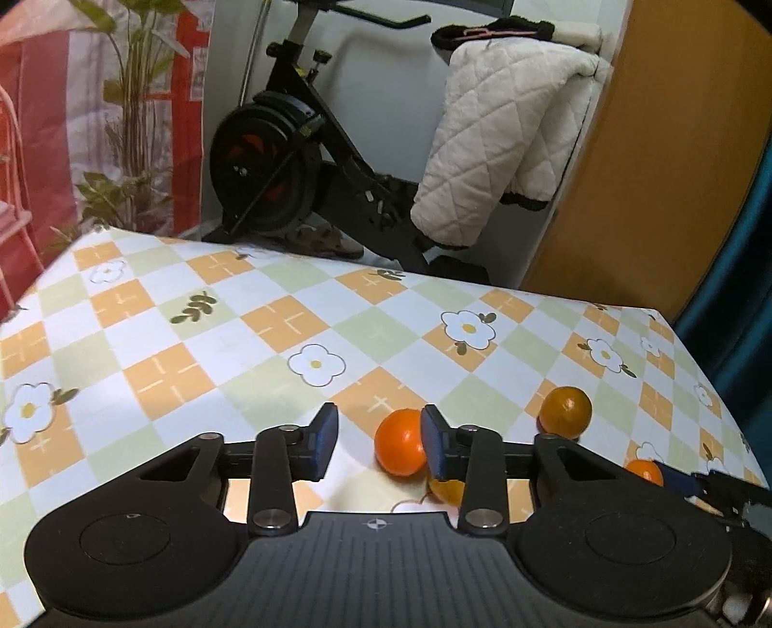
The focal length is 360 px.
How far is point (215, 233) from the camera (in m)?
1.22
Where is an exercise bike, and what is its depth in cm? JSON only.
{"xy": [269, 171], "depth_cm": 102.7}
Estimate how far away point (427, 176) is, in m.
0.71
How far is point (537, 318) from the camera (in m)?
0.39
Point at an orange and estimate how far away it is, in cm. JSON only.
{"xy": [400, 454], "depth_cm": 20.1}
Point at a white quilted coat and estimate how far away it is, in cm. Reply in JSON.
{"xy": [516, 96], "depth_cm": 54.3}
